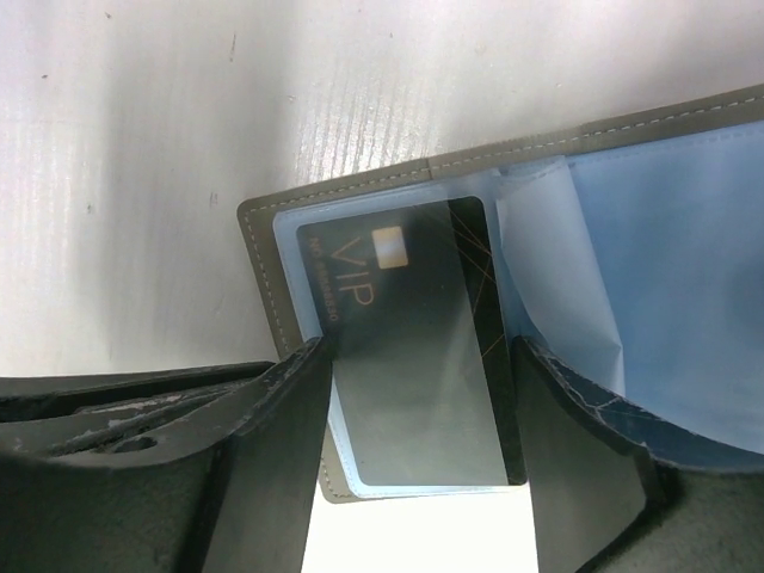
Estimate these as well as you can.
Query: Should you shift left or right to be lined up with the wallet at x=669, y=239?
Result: Right!
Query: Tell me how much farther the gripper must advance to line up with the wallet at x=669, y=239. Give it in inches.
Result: Something like 0.5 inches.
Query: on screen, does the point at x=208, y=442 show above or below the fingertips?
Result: The point at x=208, y=442 appears below the fingertips in the photo.
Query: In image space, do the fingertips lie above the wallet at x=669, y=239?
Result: No.
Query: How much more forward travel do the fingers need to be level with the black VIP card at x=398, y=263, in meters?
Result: About 0.015 meters, forward only.
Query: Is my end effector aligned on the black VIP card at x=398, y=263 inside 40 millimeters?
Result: Yes
